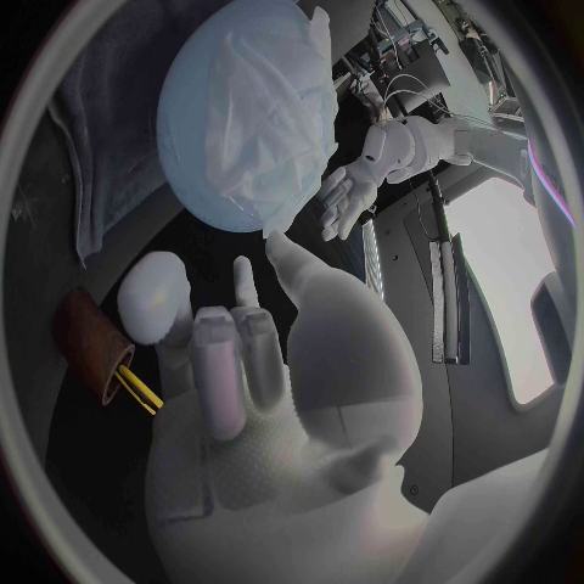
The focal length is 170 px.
Say the depth of point <375, 282>.
[A] 2.17m
[B] 1.21m
[A]

Say the depth of point <426, 279>.
[A] 3.39m
[B] 1.55m
[B]

Say the depth of point <414, 234>.
[A] 1.94m
[B] 0.90m
[C] 0.19m
[D] 0.41m
[A]

Say the depth of point <411, 286>.
[A] 0.41m
[B] 3.40m
[C] 0.83m
[D] 1.68m
[D]

